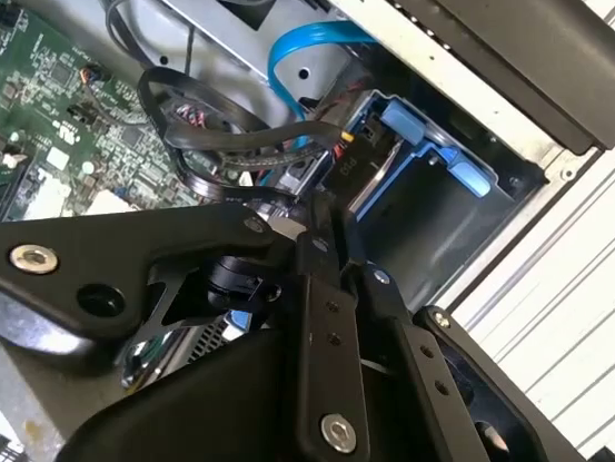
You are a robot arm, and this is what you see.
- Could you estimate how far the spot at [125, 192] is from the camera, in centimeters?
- 31.6 centimeters
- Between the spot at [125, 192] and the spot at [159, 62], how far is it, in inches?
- 3.6 inches
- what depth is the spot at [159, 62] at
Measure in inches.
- 11.8 inches
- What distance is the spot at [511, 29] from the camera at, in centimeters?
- 13.9 centimeters
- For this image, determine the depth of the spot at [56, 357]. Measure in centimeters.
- 6.3 centimeters
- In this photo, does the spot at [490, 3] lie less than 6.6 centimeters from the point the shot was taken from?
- nope
